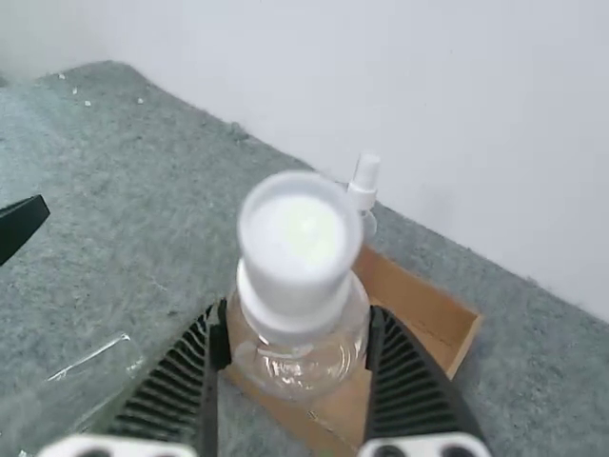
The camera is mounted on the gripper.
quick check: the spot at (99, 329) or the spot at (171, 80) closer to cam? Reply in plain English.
Closer: the spot at (99, 329)
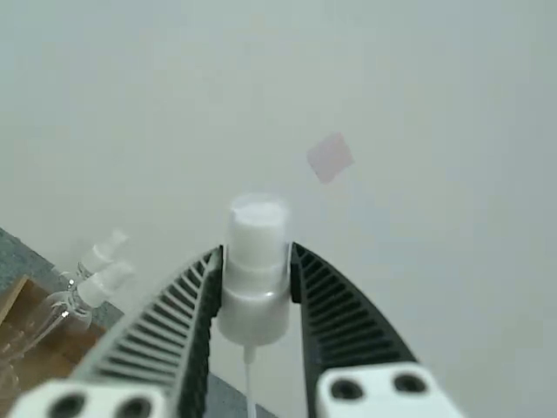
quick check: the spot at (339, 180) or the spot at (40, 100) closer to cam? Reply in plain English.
Closer: the spot at (40, 100)
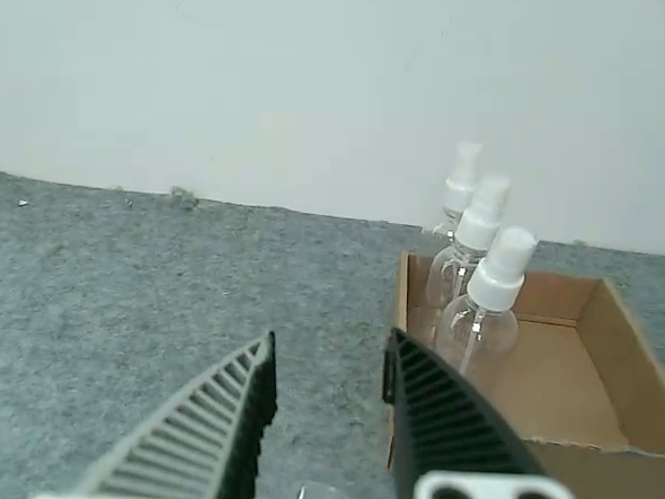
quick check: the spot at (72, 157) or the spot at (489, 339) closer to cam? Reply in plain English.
Closer: the spot at (489, 339)
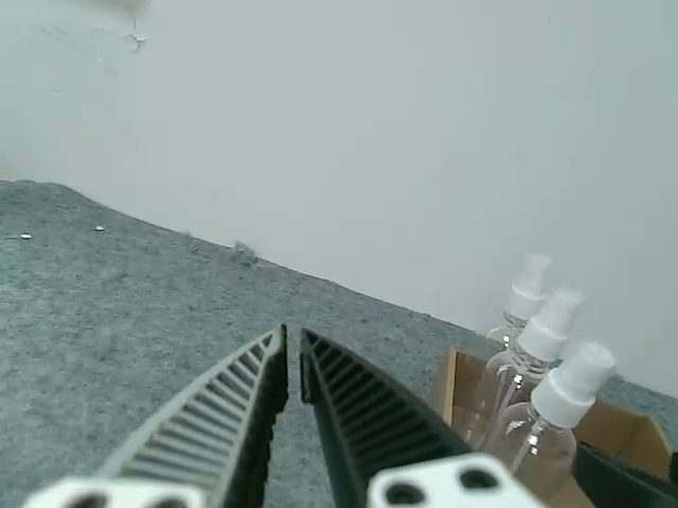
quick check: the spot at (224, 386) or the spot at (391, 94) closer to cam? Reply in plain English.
Closer: the spot at (224, 386)
